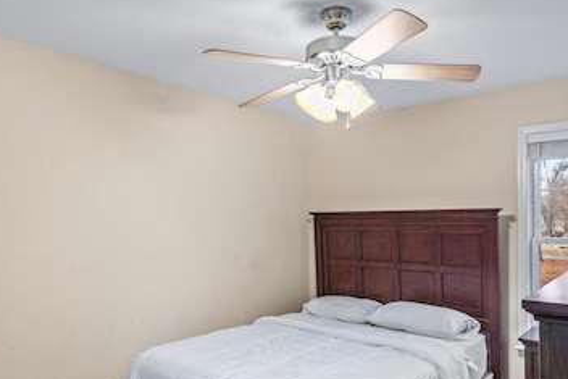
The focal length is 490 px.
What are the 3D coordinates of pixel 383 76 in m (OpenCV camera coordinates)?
(0.46, -0.52, 2.31)

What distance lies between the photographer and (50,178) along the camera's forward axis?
9.02 feet

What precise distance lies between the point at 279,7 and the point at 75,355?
7.27 ft

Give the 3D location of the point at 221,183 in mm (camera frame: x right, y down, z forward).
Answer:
(-479, -43, 3760)

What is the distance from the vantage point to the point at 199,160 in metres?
3.59

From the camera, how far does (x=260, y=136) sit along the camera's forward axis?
13.5 feet

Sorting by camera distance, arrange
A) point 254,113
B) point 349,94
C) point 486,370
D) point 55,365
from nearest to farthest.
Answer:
point 349,94 < point 55,365 < point 486,370 < point 254,113

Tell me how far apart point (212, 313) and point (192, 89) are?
1.65 metres

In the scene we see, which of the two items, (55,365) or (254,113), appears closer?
(55,365)

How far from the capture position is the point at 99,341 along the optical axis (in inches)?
114

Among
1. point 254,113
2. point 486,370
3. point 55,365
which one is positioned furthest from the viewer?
point 254,113

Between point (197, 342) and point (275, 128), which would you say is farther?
point (275, 128)

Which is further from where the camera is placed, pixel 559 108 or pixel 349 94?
pixel 559 108

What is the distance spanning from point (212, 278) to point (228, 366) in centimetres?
116

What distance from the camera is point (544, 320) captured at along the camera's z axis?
90 cm

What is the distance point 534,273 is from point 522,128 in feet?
3.38

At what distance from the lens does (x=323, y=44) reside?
2.20m

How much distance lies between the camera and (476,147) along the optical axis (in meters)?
3.66

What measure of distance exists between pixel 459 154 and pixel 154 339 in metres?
2.60

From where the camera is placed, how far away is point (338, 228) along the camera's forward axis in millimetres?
4313

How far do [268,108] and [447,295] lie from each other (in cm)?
206

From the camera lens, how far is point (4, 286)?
2.52m

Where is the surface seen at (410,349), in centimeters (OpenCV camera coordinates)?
(75, 94, 281)
